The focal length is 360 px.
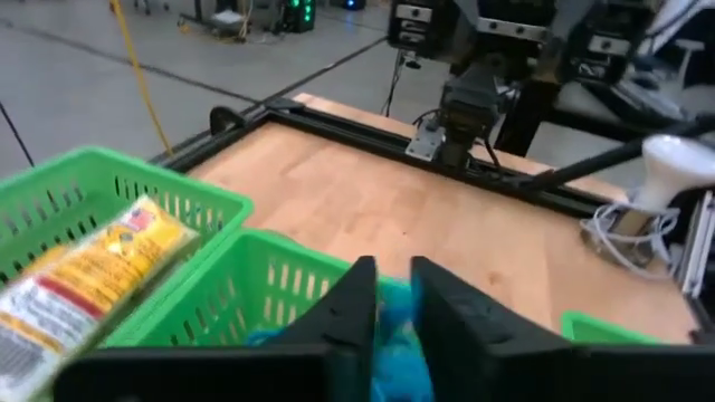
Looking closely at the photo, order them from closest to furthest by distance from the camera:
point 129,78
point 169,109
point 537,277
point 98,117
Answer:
point 537,277 → point 98,117 → point 169,109 → point 129,78

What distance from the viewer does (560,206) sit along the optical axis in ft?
1.98

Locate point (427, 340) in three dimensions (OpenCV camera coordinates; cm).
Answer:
(1.6, 3.3, 8.7)

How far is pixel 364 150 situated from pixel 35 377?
595mm

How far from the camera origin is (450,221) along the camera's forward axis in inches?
21.33

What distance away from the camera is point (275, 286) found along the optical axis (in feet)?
0.60

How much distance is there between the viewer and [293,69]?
11.406 feet

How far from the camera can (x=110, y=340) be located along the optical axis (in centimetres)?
12.2

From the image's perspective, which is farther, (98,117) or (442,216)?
(98,117)

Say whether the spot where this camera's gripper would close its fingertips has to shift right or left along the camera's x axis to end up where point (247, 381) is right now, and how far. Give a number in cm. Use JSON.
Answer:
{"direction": "left", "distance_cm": 2.1}

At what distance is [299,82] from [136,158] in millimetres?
1657

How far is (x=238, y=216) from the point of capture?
18.1cm

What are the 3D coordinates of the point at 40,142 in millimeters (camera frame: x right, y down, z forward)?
(-1767, -344, 1979)

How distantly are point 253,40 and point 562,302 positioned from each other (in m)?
4.28

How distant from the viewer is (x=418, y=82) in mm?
3701

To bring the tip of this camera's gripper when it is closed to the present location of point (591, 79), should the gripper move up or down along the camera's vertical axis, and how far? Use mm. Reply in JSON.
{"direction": "up", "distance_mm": 115}

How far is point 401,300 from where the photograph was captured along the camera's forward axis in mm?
160

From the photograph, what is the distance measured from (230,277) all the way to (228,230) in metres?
0.02

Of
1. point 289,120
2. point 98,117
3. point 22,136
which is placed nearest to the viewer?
point 289,120

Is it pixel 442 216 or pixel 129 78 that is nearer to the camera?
pixel 442 216

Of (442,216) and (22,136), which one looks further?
(22,136)

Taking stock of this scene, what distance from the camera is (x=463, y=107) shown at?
1.893 feet

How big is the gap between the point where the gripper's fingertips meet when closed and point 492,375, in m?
0.06

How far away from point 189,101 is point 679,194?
2841 millimetres

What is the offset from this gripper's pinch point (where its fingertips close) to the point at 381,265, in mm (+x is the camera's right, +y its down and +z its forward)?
(16, 56, 340)

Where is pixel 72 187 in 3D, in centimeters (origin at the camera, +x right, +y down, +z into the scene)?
(-16.2, -1.0, 20.2)

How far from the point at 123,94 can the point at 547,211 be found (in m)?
2.93
